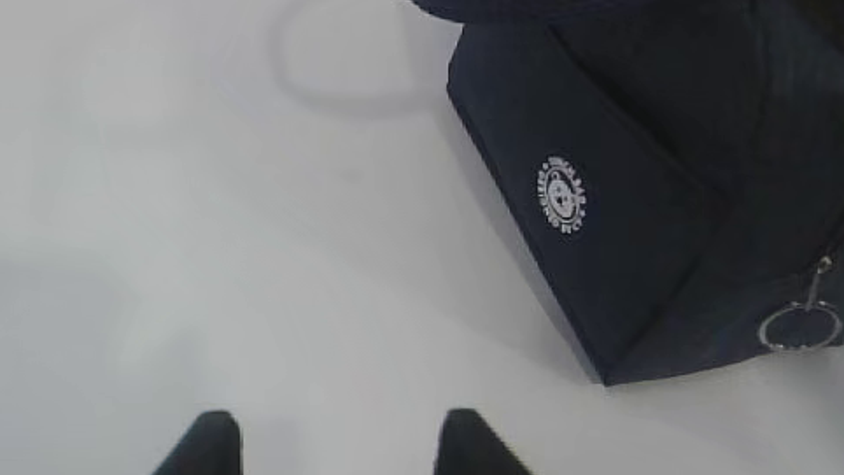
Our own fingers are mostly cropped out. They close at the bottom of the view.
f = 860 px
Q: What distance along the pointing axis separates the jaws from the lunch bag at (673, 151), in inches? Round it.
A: 9
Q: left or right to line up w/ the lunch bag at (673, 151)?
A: right
